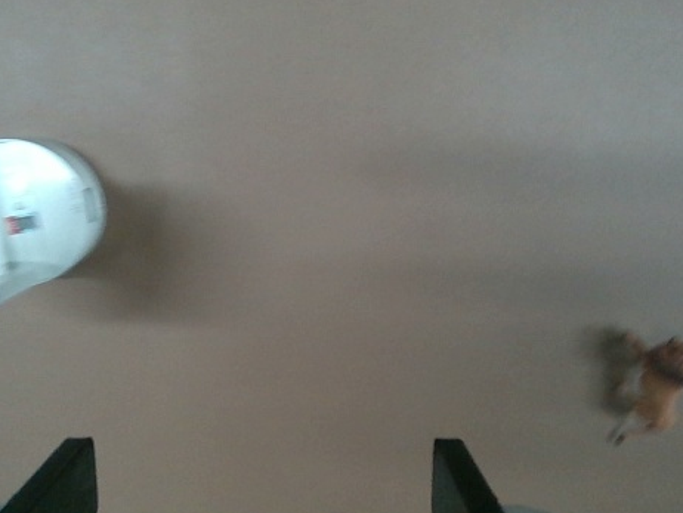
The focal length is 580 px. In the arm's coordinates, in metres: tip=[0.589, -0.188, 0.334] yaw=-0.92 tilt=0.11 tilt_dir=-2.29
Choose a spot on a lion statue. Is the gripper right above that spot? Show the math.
Lion statue: at (661, 377)
Spot straight below the gripper: (279, 255)
Offset right in the picture ≈ 0.319 m
Offset up in the picture ≈ -0.104 m
Picture right, in the arm's axes = (cos(yaw), sin(yaw)) = (cos(-0.92), sin(-0.92)) = (0.606, -0.796)
Picture up, in the arm's axes = (-sin(yaw), cos(yaw)) = (0.796, 0.606)
Move = offset right × picture right + offset up × picture up = 0.319 × (0.606, -0.796) + (-0.104) × (0.796, 0.606) = (0.111, -0.317) m
Target = tip + move = (0.589, -0.188) + (0.111, -0.317) = (0.700, -0.505) m
Length of the move = √(0.111² + (-0.317)²) = 0.336 m
Lined up (within 0.02 m)? 0.336 ≥ 0.02, so no
